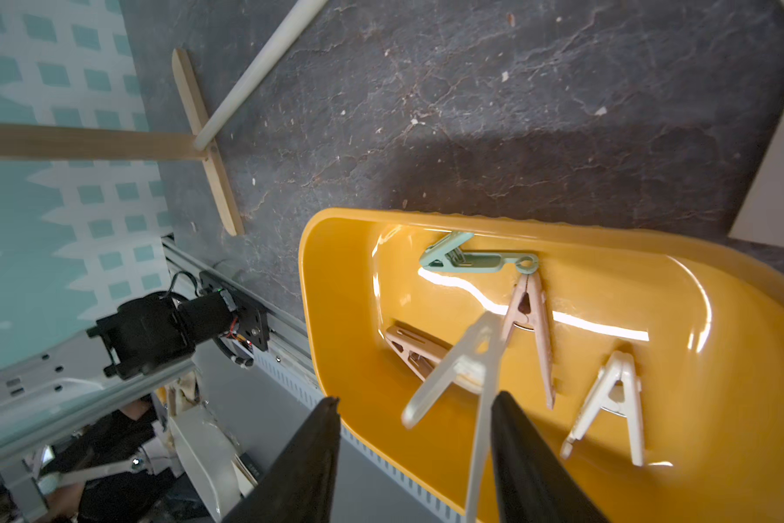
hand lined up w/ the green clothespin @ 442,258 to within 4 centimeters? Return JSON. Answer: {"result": true}
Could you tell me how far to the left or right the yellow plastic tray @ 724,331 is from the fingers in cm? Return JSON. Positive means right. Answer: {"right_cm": 14.2}
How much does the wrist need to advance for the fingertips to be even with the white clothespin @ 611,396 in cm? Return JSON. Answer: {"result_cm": 5.1}
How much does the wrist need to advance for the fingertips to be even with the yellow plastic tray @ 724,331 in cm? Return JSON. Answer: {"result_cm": 4.3}
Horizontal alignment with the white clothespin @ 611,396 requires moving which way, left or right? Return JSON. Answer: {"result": "right"}
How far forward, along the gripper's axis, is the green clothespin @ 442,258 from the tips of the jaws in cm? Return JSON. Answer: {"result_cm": 11.0}
